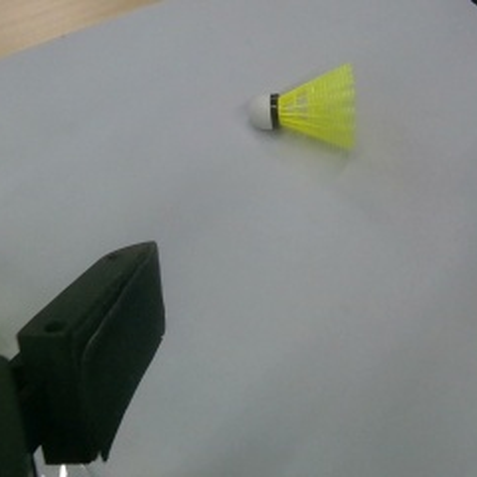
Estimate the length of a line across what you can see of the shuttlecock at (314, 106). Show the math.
Real size ≈ 7.9 cm
Endpoints: (249, 106), (354, 106)
Size in pixels = 354 - 249 = 105 px
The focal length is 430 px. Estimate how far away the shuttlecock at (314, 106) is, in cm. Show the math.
Distance = focal length × real size / size in pixels = 430 × 7.9 / 105 = 32.4 cm
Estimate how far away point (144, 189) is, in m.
0.297
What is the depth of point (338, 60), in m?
0.395
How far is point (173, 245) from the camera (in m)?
0.284
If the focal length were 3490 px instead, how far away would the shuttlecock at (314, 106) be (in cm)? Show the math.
Distance = focal length × real size / size in pixels = 3490 × 7.9 / 105 = 262.6 cm
